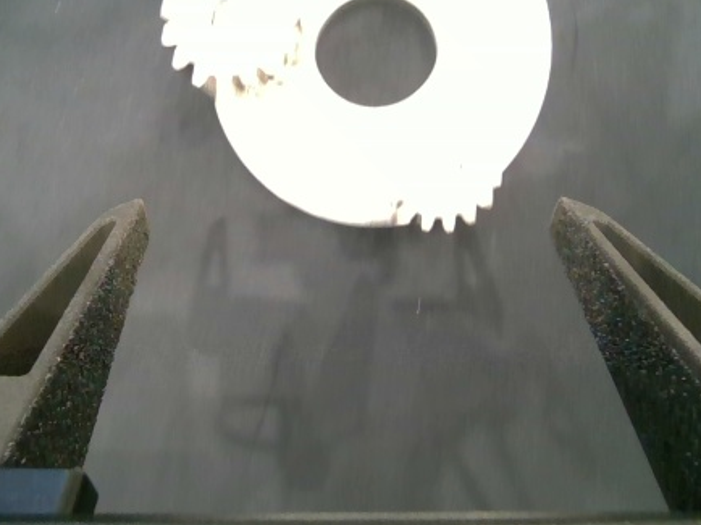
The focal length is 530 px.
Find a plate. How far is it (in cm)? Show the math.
Location: (456, 126)
Edges: (217, 89), (545, 89)
Span in pixels = 545 - 217 = 328 px
Physical span ≈ 12.7 cm
Depth = focal length * physical span / span in pixels = 530 * 12.7 / 328 = 20.5 cm
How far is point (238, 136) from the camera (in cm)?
21.2
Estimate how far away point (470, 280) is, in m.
0.219
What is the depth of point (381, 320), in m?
0.224
